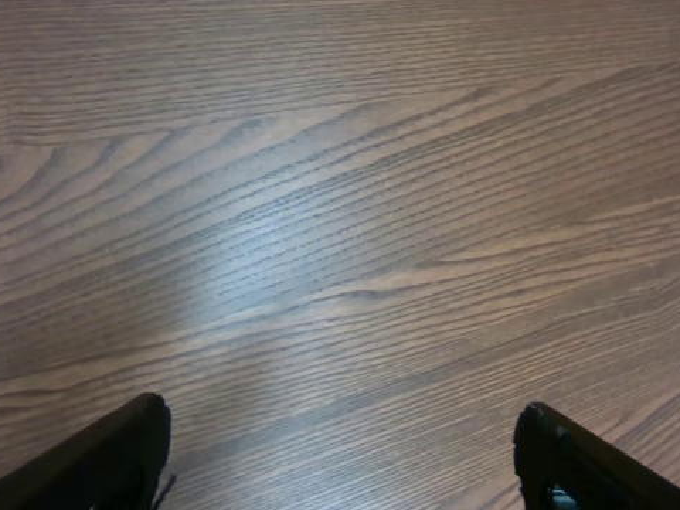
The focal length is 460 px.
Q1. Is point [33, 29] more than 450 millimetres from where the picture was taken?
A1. no

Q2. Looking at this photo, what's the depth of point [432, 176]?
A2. 336 millimetres

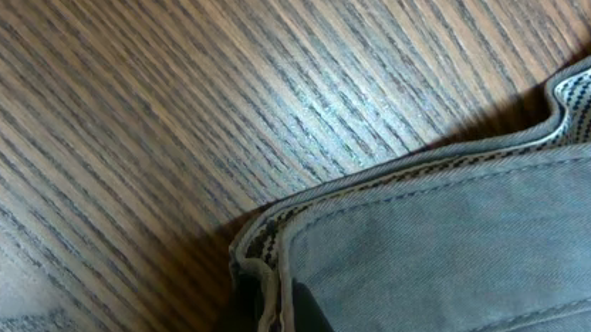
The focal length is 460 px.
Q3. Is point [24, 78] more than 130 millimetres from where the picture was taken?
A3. no

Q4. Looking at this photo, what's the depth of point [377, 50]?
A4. 101 millimetres

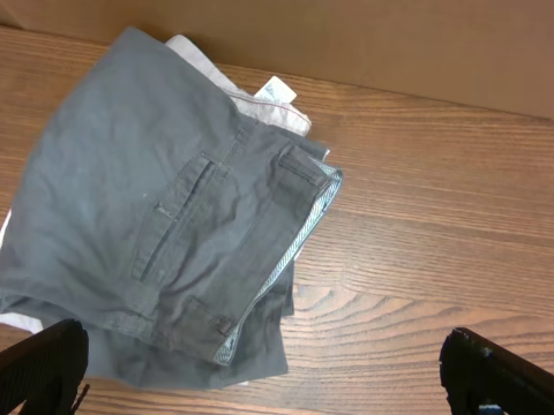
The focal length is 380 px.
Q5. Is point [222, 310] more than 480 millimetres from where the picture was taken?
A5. no

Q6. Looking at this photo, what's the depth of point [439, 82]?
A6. 441 millimetres

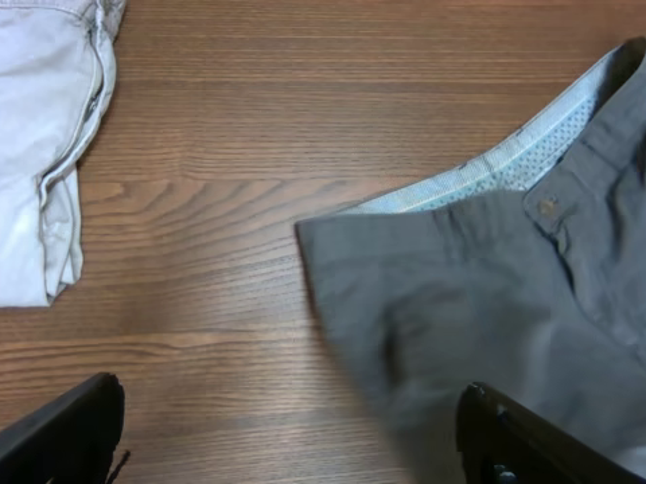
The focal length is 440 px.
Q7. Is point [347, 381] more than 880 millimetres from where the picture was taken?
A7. no

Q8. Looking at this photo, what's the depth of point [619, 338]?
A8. 415 millimetres

